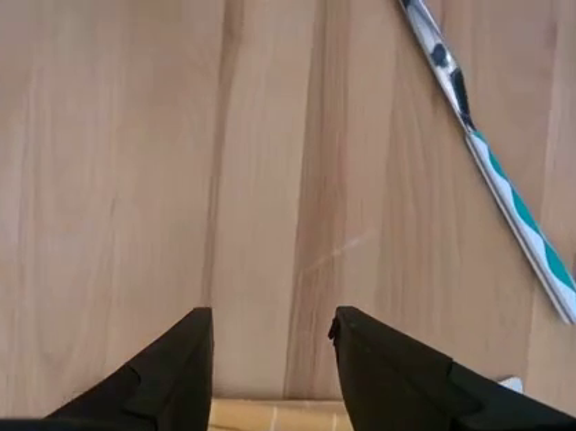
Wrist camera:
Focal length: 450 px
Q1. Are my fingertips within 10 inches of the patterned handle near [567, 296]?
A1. Yes

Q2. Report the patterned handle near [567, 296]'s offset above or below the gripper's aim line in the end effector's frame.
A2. Down by 2.0 inches

